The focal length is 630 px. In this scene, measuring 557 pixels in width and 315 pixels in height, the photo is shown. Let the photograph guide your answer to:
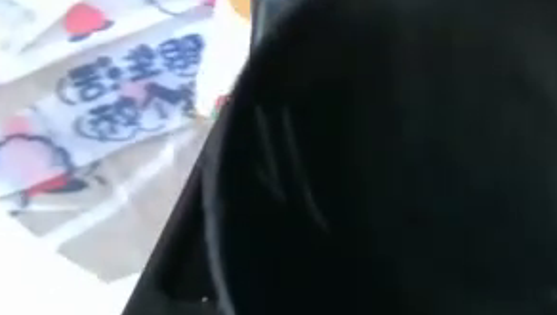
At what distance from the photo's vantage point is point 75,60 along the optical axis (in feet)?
1.317

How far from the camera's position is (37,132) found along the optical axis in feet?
1.255

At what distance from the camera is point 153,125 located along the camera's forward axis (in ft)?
1.318

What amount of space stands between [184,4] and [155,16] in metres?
0.021

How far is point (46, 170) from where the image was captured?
1.240ft

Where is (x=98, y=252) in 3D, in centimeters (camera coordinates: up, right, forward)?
(-5.6, -10.4, 36.9)

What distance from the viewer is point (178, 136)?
40.7 centimetres

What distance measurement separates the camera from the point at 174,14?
0.428 metres

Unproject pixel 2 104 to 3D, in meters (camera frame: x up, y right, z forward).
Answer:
(0.032, -0.165, 0.382)

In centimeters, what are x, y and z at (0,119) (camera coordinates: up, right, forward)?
(2.3, -16.5, 37.9)

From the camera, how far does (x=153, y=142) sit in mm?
401

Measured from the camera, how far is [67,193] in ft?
1.238

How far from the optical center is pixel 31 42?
0.392m
